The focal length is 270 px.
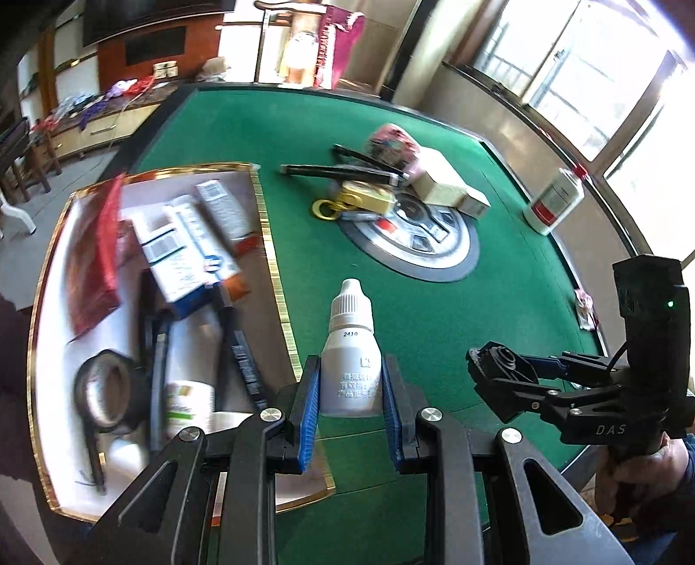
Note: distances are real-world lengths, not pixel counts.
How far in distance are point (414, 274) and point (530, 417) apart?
0.23 metres

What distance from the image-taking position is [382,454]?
189mm

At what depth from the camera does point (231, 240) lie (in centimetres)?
22.0

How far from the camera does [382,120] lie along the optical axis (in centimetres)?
52.3

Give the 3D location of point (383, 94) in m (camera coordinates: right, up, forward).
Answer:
(0.259, 1.366, 1.612)

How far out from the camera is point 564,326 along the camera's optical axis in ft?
1.15

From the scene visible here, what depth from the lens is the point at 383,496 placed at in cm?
16.9

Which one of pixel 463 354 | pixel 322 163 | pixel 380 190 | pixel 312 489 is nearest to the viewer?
pixel 312 489

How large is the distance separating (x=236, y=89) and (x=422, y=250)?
551mm

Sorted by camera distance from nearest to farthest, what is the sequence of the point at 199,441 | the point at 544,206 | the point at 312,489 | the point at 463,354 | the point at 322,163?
the point at 199,441
the point at 312,489
the point at 463,354
the point at 322,163
the point at 544,206

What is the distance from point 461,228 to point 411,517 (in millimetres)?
375

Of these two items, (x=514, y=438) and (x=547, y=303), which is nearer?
(x=514, y=438)

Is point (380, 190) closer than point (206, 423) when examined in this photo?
No

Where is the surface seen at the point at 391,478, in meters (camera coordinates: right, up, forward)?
(0.037, -0.162, 0.179)

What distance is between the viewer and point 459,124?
4.859 feet

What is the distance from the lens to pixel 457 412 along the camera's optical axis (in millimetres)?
226

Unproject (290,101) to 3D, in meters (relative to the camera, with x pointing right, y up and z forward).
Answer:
(-0.118, 0.380, 0.468)

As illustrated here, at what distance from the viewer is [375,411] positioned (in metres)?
0.10

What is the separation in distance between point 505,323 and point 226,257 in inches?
12.95

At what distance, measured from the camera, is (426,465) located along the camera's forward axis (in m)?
0.06

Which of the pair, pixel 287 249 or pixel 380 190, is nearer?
pixel 287 249

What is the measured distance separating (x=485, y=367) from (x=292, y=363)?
0.461 ft

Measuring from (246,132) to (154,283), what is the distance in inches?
11.98
